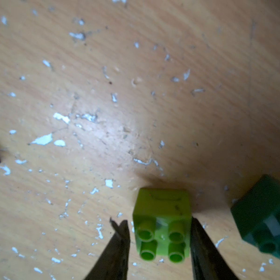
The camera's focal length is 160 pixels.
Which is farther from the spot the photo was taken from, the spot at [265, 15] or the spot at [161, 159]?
the spot at [161, 159]
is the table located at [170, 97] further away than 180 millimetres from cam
no
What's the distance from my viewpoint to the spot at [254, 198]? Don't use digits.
eighty-two millimetres
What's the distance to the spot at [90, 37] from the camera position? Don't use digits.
seventy-two millimetres
